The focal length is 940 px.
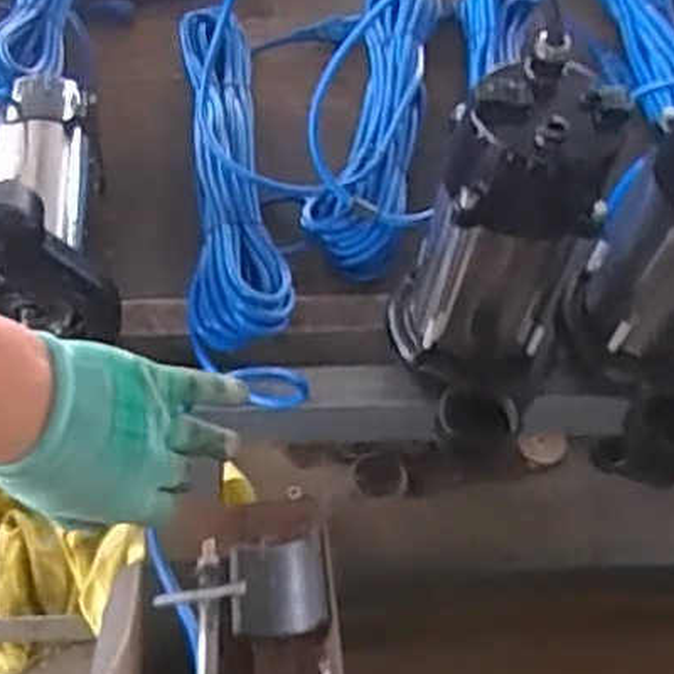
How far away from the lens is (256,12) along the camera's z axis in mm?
942

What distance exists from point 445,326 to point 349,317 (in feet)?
0.297

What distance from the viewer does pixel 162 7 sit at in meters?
0.894

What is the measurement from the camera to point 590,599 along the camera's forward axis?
2.425 feet

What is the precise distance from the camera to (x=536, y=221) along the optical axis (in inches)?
21.75

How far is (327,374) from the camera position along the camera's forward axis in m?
0.705

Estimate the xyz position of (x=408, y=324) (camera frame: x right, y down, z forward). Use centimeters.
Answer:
(5.0, -0.9, 70.2)

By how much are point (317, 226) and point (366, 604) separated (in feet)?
0.934

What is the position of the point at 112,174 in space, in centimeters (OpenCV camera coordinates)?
(-21.3, -15.3, 86.9)

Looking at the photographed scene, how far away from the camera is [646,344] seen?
682 millimetres

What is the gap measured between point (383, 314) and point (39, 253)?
0.896ft

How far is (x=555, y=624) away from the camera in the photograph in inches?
30.48

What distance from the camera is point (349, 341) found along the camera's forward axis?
72.3cm

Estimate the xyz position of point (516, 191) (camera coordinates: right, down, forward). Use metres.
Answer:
(0.095, -0.079, 0.530)

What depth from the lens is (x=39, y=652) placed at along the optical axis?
1.259 meters

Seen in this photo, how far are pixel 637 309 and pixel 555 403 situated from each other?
0.304 ft
